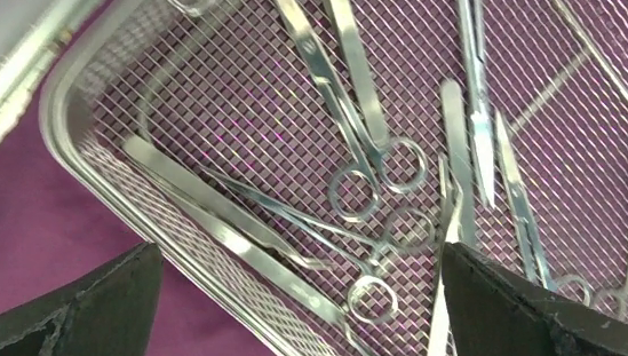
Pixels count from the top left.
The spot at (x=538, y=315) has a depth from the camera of 0.091 m.
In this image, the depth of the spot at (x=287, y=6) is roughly 0.238 m.
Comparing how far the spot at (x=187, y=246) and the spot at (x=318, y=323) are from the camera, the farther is the spot at (x=318, y=323).
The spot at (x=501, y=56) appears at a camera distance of 0.270 m.
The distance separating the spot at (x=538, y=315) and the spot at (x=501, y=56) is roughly 0.210 m.
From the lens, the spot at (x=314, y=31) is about 0.242 m away.
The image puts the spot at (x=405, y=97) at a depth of 0.261 m.
